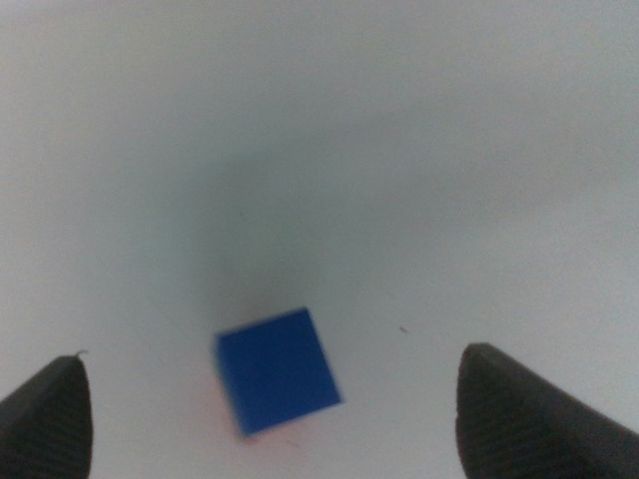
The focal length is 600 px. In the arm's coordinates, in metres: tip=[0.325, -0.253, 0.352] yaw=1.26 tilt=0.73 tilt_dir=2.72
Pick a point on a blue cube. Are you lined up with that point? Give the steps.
Blue cube: pixel (278, 373)
Spot straight below the gripper: (227, 440)
Gap right in the image ≈ 0.021 m
Gap up in the image ≈ 0.027 m
Image right, in the arm's axes = (cos(yaw), sin(yaw)) = (cos(1.26), sin(1.26)) = (0.306, 0.952)
Image up, in the arm's axes = (-sin(yaw), cos(yaw)) = (-0.952, 0.306)
Move = gap right × image right + gap up × image up = 0.021 × (0.306, 0.952) + 0.027 × (-0.952, 0.306) = (-0.019, 0.028) m
Goal = tip + move = (0.325, -0.253) + (-0.019, 0.028) = (0.306, -0.225) m
Distance to move = √((-0.019)² + 0.028²) = 0.034 m
Lined up (within 0.02 m)? 0.034 ≥ 0.02, so no
